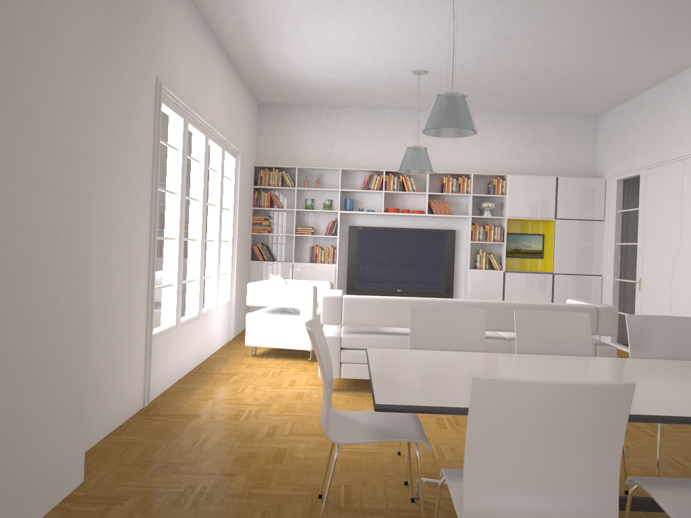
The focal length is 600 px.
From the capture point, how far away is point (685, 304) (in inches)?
268

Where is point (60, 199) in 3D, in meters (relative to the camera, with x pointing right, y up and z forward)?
(-1.32, 0.22, 2.78)

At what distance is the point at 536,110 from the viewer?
30.3ft

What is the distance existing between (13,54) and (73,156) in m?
0.62

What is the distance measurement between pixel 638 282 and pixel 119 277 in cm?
661

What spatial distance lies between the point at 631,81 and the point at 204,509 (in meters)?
7.13

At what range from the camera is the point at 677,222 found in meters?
7.04

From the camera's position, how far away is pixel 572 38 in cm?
611

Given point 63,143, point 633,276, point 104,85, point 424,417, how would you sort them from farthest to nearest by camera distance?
point 633,276 > point 424,417 > point 104,85 > point 63,143

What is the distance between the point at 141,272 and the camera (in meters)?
4.41

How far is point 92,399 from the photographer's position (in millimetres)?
3641

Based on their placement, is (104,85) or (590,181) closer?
(104,85)

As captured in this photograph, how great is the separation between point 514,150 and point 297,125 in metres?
3.46

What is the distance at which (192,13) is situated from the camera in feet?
18.1

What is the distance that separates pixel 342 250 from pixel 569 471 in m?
7.66

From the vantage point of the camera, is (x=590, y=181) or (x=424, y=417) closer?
(x=424, y=417)

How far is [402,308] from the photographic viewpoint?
17.3 ft

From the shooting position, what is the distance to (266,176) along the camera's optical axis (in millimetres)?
9193

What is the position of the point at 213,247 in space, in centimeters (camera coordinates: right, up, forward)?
(-153, -2, 692)

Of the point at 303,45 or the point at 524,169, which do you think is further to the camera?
the point at 524,169

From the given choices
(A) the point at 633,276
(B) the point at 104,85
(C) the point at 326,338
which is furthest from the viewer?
(A) the point at 633,276

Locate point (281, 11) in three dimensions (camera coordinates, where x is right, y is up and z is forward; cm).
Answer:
(-61, 224, 568)

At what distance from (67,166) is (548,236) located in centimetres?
788
